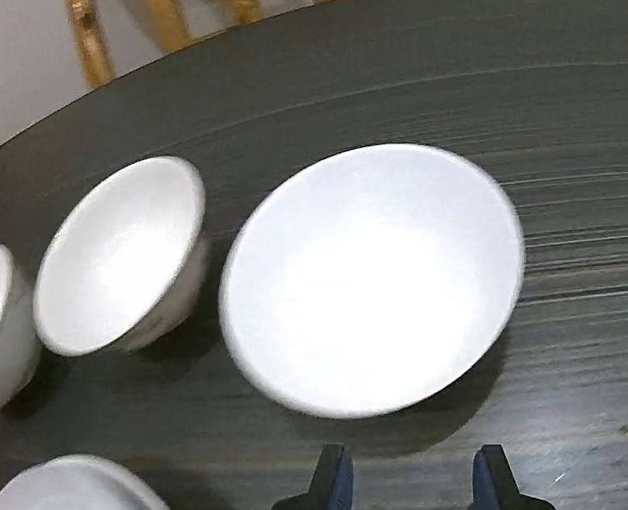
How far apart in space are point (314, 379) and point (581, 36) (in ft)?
0.94

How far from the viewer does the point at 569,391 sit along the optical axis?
170mm

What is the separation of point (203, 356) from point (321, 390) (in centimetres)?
8.9

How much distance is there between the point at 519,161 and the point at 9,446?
14.27 inches

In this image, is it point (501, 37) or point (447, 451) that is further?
point (501, 37)

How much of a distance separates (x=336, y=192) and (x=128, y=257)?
0.14 metres

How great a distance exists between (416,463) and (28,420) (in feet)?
0.83

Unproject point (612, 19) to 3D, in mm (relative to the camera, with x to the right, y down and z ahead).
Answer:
(202, -184, 281)

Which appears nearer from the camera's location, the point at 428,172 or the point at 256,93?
the point at 428,172

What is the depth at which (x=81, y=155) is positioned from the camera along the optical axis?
16.29 inches

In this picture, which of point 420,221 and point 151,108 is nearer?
point 420,221

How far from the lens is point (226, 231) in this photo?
0.28m

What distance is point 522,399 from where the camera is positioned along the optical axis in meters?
0.18

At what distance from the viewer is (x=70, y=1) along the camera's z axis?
1.717 feet

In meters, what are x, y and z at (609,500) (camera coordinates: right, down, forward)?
(0.108, 0.090, 0.141)

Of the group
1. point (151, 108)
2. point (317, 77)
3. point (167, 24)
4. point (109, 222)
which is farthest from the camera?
point (167, 24)

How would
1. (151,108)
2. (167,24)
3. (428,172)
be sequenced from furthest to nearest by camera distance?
1. (167,24)
2. (151,108)
3. (428,172)

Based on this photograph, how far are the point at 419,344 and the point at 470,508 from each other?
0.221 feet

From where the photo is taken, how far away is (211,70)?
1.303ft

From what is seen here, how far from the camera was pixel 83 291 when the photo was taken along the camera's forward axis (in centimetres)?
26.7

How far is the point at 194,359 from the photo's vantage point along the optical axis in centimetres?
24.5

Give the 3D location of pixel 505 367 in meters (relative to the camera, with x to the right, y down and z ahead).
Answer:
(0.078, 0.045, 0.185)

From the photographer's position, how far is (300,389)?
0.579 ft
